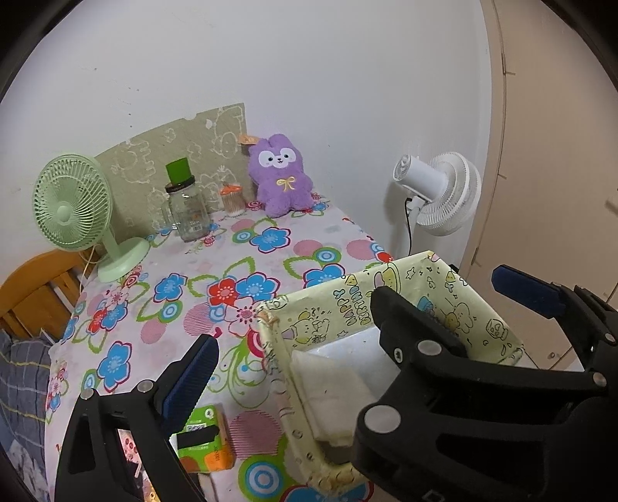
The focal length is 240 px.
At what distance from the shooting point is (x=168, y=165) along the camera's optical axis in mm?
399

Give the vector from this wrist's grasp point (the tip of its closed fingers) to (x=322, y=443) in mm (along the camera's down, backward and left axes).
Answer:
(92, -9, -8)

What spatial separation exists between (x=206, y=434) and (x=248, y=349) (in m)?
0.124

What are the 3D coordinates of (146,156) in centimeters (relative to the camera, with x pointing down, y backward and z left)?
(-29.2, -45.1, 42.4)

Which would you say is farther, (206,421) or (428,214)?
(428,214)

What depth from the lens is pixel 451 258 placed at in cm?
122.2

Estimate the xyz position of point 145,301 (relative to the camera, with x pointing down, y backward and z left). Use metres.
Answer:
(0.058, -0.355, 0.302)

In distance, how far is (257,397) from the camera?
0.227 m

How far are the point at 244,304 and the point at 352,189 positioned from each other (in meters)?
0.562

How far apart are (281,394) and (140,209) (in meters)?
0.644

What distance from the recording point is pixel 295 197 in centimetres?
52.9

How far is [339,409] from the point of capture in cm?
16.1

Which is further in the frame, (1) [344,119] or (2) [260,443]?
(1) [344,119]

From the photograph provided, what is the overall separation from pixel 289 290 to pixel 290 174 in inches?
11.83

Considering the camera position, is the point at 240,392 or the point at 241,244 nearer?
the point at 240,392

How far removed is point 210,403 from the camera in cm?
22.0

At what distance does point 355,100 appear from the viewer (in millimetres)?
563

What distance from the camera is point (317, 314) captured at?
0.223 metres

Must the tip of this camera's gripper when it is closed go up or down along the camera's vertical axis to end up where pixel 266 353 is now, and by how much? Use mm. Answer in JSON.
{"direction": "down", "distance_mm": 25}

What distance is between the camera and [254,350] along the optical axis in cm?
27.6

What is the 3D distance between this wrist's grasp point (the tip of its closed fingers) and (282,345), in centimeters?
9.1

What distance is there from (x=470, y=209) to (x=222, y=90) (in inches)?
28.76

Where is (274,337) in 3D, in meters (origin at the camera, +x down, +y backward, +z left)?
(0.056, -0.190, 0.031)

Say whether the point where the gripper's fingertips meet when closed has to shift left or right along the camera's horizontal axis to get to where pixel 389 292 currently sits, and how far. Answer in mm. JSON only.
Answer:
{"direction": "right", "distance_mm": 32}

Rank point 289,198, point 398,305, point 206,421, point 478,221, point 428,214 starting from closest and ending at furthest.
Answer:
point 398,305
point 206,421
point 289,198
point 428,214
point 478,221

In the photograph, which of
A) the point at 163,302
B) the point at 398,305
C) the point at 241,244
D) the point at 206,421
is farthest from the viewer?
the point at 241,244

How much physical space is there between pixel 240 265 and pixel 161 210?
1.174 ft
